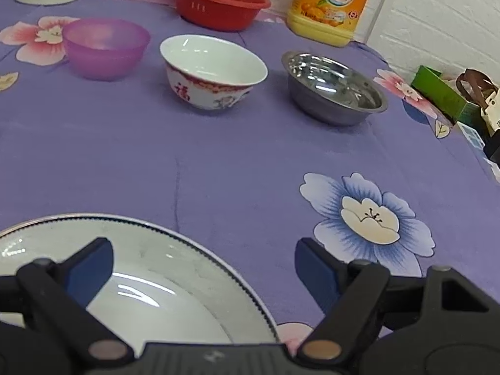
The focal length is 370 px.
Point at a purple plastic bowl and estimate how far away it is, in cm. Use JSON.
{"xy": [108, 58], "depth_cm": 35.1}
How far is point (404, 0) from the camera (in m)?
0.783
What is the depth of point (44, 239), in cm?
17.6
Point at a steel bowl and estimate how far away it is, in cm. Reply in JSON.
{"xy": [337, 84], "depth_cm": 47.0}
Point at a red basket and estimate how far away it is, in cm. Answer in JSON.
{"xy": [231, 11], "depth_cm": 56.1}
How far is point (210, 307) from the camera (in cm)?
18.8
